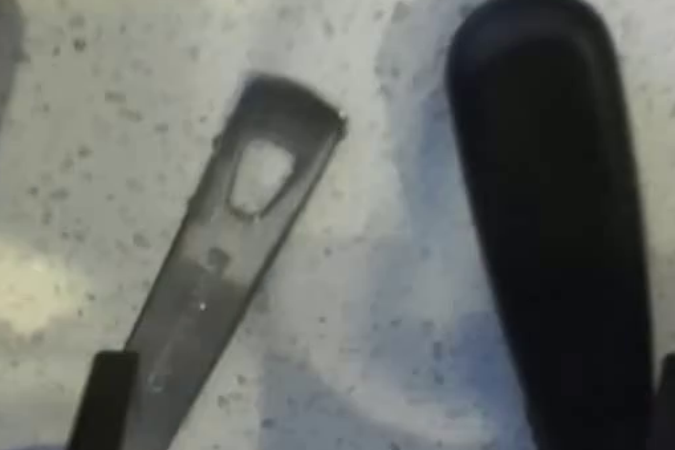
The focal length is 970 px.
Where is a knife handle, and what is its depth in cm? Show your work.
Location: (533, 61)
Endpoints: (495, 298), (646, 273)
Size in pixels = √((646 − 495)² + (298 − 273)²) = 153 px
Physical size ≈ 2.8 cm
Depth = focal length × physical size / size in pixels = 970 × 2.8 / 153 = 17.8 cm
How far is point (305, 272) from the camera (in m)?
0.20
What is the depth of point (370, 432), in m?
0.22
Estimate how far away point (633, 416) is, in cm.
19.6
